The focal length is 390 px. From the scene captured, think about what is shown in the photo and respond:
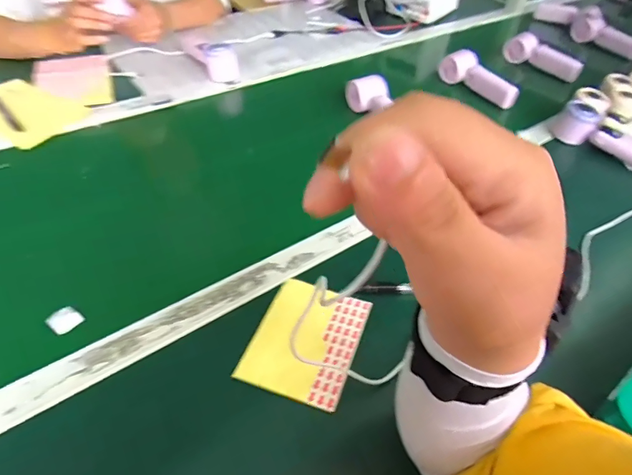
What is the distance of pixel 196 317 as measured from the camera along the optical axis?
0.42m

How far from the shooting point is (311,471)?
1.795 ft

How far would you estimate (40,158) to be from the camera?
615 mm

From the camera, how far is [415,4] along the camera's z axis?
96.2 centimetres

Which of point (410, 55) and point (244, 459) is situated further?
point (410, 55)

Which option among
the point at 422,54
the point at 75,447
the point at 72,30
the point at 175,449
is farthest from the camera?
the point at 422,54

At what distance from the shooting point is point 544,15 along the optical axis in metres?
1.15

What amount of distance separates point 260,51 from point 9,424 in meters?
0.74

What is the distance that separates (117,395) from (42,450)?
88mm

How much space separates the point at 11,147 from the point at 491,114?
0.82 m

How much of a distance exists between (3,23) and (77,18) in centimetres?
19.5

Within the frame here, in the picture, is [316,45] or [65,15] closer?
[65,15]

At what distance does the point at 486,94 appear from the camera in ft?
2.37

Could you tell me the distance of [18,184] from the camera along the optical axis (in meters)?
0.59

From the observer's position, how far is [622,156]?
23.11 inches

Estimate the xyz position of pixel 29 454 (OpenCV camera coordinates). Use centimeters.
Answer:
(-30.2, 23.1, 44.7)

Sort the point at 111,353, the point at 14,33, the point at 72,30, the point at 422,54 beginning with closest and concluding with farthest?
1. the point at 111,353
2. the point at 72,30
3. the point at 14,33
4. the point at 422,54

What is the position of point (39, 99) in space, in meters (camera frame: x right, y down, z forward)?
(-0.456, -0.230, 0.700)

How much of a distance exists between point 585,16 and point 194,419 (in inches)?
53.87

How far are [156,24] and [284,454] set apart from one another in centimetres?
82.0

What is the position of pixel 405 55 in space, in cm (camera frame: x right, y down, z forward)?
(27.1, -53.8, 111.7)

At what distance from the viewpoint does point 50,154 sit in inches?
24.40
